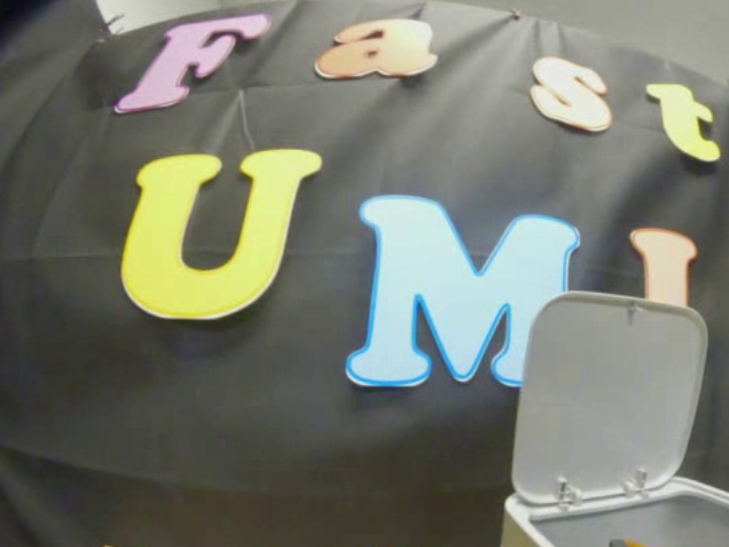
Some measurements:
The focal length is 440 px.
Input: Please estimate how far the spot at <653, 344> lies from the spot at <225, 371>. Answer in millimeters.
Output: Approximately 594 mm.
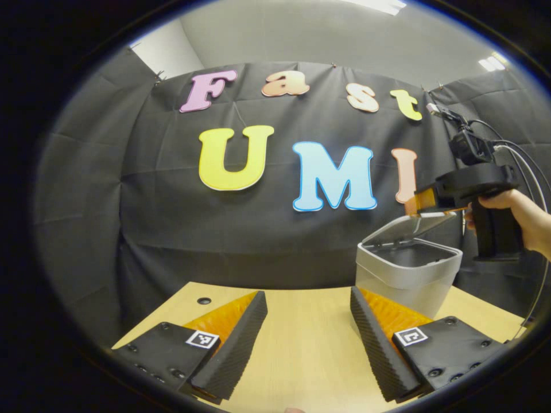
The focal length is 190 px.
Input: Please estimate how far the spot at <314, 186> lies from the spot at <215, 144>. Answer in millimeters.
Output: Approximately 514 mm.
